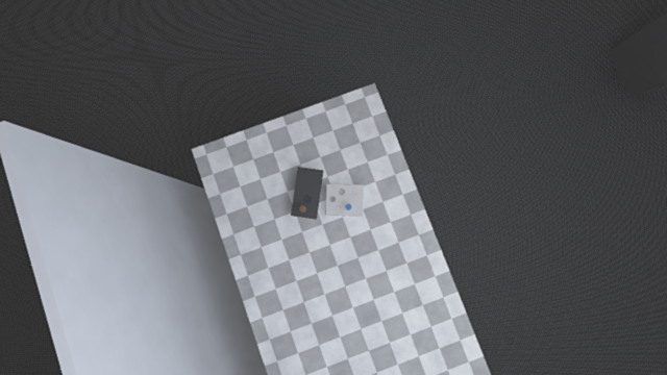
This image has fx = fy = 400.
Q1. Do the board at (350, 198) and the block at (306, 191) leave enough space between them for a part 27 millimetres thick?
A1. no

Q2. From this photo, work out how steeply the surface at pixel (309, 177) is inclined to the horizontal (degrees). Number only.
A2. 0

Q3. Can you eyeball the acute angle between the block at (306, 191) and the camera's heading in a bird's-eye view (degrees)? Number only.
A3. 9

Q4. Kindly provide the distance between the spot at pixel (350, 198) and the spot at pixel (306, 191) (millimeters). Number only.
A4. 120

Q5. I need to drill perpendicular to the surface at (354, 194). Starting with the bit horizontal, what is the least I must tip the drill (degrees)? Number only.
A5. 90

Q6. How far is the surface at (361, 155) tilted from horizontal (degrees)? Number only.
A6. 0

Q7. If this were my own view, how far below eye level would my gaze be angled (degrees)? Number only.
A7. 84

